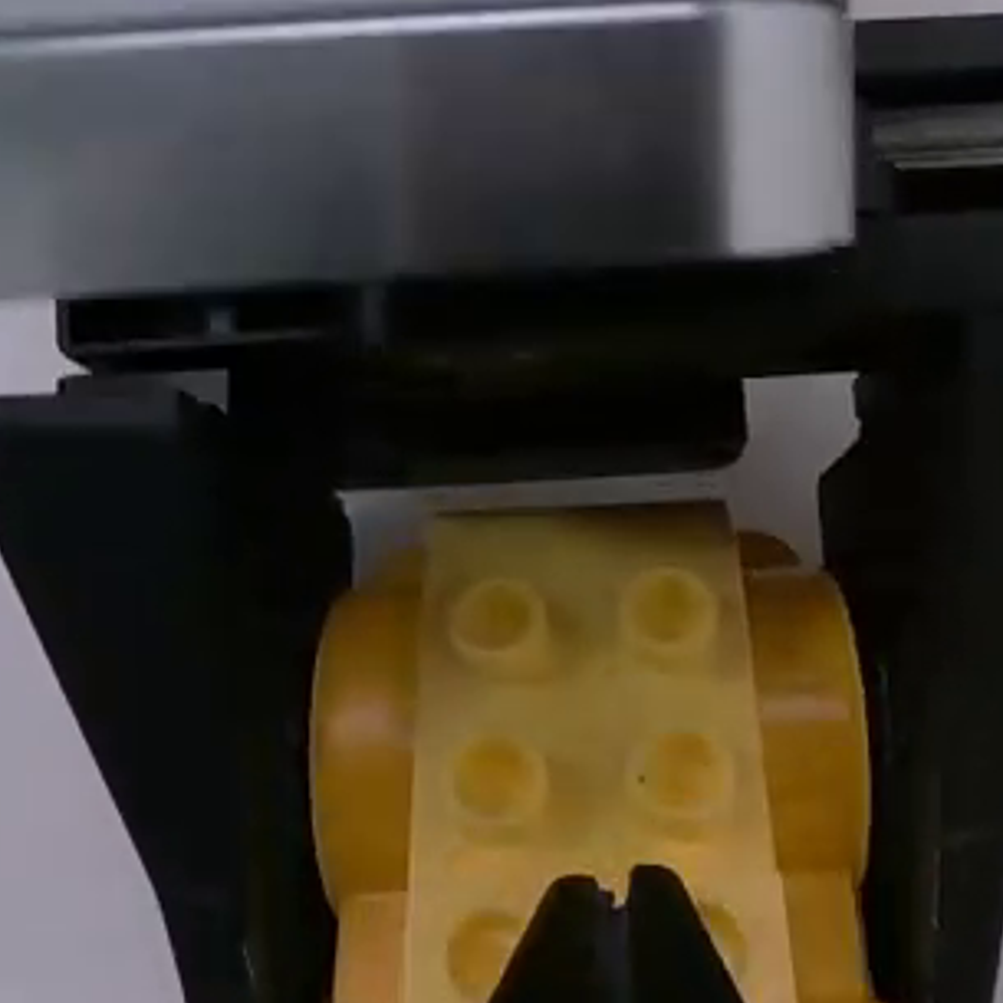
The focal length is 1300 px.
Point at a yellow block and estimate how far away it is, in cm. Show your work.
Pixel: (587, 705)
Edge pixels: (411, 832), (769, 805)
Apparent size = sqrt((769 - 411)**2 + (832 - 805)**2) = 359 px
True size ~ 3.1 cm
Depth = focal length * true size / apparent size = 1300 * 3.1 / 359 = 11.2 cm
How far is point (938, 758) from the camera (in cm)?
11.1
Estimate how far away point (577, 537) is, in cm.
12.6
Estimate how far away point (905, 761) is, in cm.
11.6
